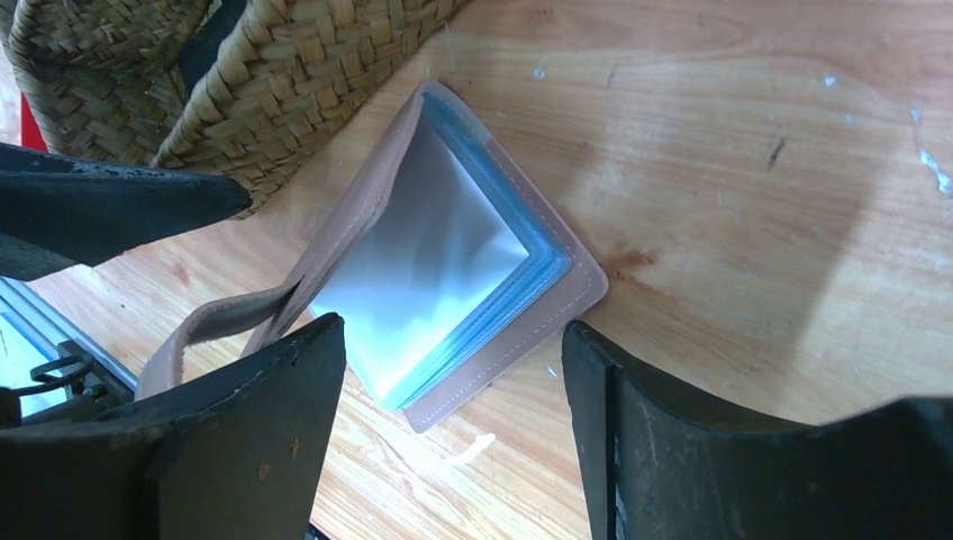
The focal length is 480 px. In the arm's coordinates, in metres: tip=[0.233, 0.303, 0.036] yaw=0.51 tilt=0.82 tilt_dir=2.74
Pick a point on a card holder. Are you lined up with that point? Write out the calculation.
Card holder: pixel (447, 263)
Spot straight below the gripper: (481, 310)
Offset right in the picture: about -0.014 m
Offset up in the picture: about 0.015 m
Picture right, in the arm's axes = (cos(yaw), sin(yaw)) = (cos(0.51), sin(0.51)) = (0.873, 0.488)
Picture up, in the arm's axes = (-sin(yaw), cos(yaw)) = (-0.488, 0.873)
Move = offset right * picture right + offset up * picture up = -0.014 * (0.873, 0.488) + 0.015 * (-0.488, 0.873) = (-0.020, 0.006) m
New position = tip + move = (0.233, 0.303) + (-0.020, 0.006) = (0.213, 0.309) m
Distance to move = sqrt((-0.020)^2 + 0.006^2) = 0.021 m
Lined up (within 0.02 m)? 0.021 >= 0.02, so no
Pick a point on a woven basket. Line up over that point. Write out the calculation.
Woven basket: pixel (309, 51)
Spot straight below the gripper: (481, 310)
Offset right in the picture: about -0.028 m
Offset up in the picture: about 0.079 m
Picture right, in the arm's axes = (cos(yaw), sin(yaw)) = (cos(0.51), sin(0.51)) = (0.873, 0.488)
Picture up, in the arm's axes = (-sin(yaw), cos(yaw)) = (-0.488, 0.873)
Move = offset right * picture right + offset up * picture up = -0.028 * (0.873, 0.488) + 0.079 * (-0.488, 0.873) = (-0.063, 0.055) m
New position = tip + move = (0.233, 0.303) + (-0.063, 0.055) = (0.170, 0.358) m
Distance to move = sqrt((-0.063)^2 + 0.055^2) = 0.084 m
Lined up already (within 0.02 m)? 0.084 >= 0.02, so no
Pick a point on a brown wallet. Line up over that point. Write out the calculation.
Brown wallet: pixel (266, 309)
Spot straight below the gripper: (481, 310)
Offset right in the picture: about -0.041 m
Offset up in the picture: about 0.008 m
Picture right, in the arm's axes = (cos(yaw), sin(yaw)) = (cos(0.51), sin(0.51)) = (0.873, 0.488)
Picture up, in the arm's axes = (-sin(yaw), cos(yaw)) = (-0.488, 0.873)
Move = offset right * picture right + offset up * picture up = -0.041 * (0.873, 0.488) + 0.008 * (-0.488, 0.873) = (-0.040, -0.013) m
New position = tip + move = (0.233, 0.303) + (-0.040, -0.013) = (0.193, 0.290) m
Distance to move = sqrt((-0.040)^2 + (-0.013)^2) = 0.042 m
Lined up already (within 0.02 m)? 0.042 >= 0.02, so no
